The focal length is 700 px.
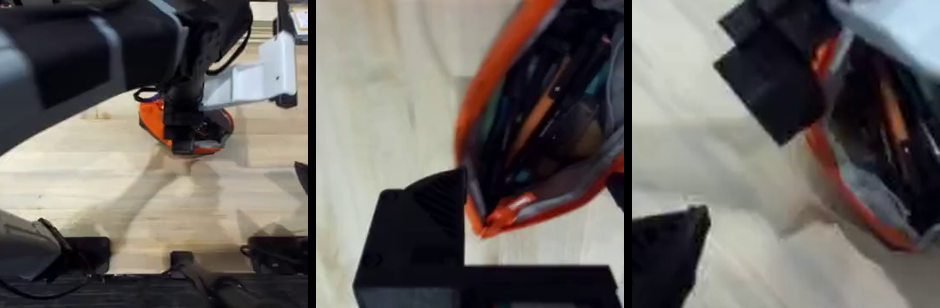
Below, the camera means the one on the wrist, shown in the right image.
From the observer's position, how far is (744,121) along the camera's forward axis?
1.832 feet

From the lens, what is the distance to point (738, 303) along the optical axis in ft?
1.636

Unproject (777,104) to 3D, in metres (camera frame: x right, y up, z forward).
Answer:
(-0.004, 0.027, 0.388)

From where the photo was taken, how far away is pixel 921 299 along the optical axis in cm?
49.6

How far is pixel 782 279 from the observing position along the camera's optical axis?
0.505m

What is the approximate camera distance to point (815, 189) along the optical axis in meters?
0.533

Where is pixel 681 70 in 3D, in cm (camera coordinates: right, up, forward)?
(-8.3, 6.7, 57.8)

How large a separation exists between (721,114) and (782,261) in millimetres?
129

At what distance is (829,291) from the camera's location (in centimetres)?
50.0

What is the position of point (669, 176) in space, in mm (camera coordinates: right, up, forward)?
(-86, -17, 540)

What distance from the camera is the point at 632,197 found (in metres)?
0.533

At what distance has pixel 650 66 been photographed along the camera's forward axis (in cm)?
58.0

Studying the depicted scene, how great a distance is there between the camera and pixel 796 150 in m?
0.547
